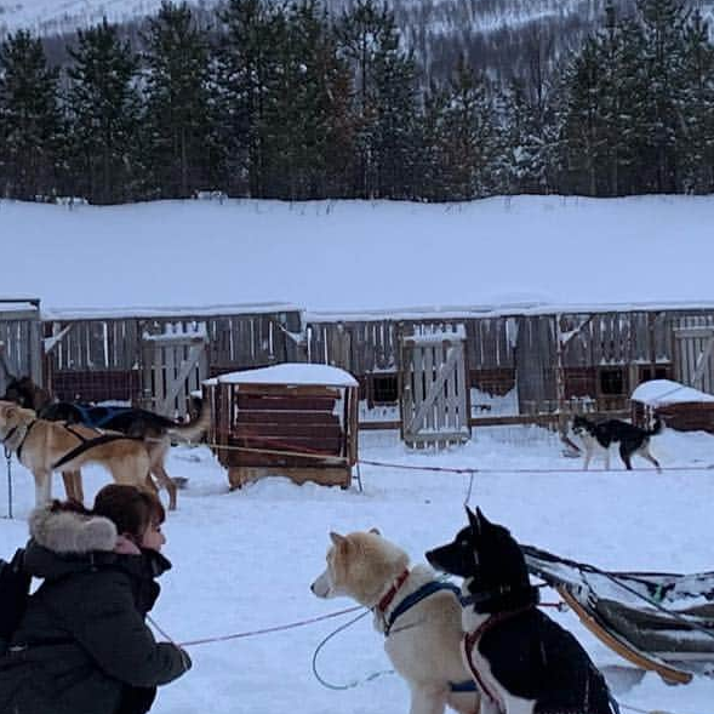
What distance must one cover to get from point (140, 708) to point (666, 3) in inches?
1377

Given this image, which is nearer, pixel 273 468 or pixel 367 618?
pixel 367 618

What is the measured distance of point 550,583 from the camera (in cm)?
591

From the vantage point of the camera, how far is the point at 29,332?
20.7 metres

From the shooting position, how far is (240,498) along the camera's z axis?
12.4 metres

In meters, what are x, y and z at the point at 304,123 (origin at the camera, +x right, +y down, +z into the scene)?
(-1.41, -6.33, 33.83)

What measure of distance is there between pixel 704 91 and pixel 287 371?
25096mm

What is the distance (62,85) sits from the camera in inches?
1495

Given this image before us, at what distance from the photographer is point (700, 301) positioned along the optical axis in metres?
22.6

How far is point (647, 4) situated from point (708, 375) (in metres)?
18.8

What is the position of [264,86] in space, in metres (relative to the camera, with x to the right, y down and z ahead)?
(-2.62, -7.67, 35.44)

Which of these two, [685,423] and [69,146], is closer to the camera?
[685,423]

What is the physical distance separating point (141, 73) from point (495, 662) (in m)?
33.5

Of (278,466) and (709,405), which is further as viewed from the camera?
(709,405)

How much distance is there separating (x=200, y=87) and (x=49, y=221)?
25.1 ft

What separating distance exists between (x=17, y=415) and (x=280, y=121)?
2411 cm

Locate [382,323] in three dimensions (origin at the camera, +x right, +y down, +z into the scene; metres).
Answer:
(0.43, -0.58, 21.33)

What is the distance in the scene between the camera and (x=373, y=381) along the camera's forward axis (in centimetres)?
2122

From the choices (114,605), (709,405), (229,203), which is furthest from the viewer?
(229,203)

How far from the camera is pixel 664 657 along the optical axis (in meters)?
6.02

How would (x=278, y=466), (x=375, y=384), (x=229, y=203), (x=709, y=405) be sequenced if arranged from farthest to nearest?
1. (x=229, y=203)
2. (x=375, y=384)
3. (x=709, y=405)
4. (x=278, y=466)

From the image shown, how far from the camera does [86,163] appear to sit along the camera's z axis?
35027mm

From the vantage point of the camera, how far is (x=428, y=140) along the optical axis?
37318 millimetres
